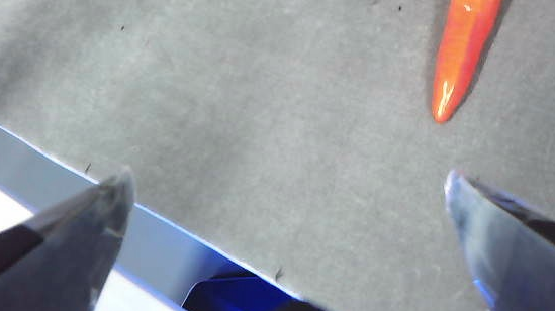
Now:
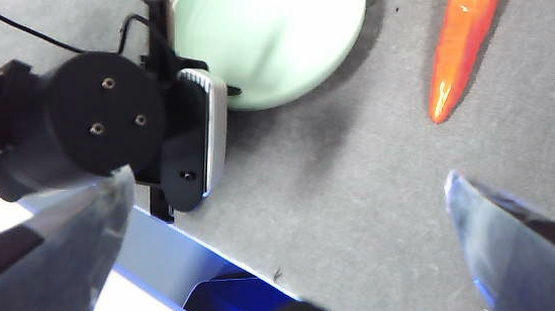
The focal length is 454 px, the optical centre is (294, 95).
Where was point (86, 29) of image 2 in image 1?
[87, 26]
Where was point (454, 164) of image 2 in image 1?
[456, 164]
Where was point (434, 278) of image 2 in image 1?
[436, 278]
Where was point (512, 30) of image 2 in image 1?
[515, 30]
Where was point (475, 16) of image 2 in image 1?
[478, 16]
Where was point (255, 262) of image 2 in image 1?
[256, 261]
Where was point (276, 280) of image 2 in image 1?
[278, 279]
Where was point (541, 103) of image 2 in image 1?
[544, 103]
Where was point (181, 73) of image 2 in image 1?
moved
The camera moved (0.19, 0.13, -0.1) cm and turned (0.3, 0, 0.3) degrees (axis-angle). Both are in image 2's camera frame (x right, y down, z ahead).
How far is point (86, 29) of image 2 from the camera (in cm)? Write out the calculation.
Match in image 1: (87, 26)
Lens distortion: small
Corrected for the turn = (87, 26) rotated by (-0.3, 0, -0.3) degrees = (87, 30)
Shift in x = 87 − 86 = 1 px, too small to triangulate
Depth ≈ 52.3 cm
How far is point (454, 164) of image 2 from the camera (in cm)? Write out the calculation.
Match in image 1: (456, 164)
Lens distortion: small
Corrected for the turn = (456, 164) rotated by (-0.3, 0, -0.3) degrees = (456, 166)
Shift in x = 456 − 454 = 2 px, too small to triangulate
Depth ≈ 34.1 cm
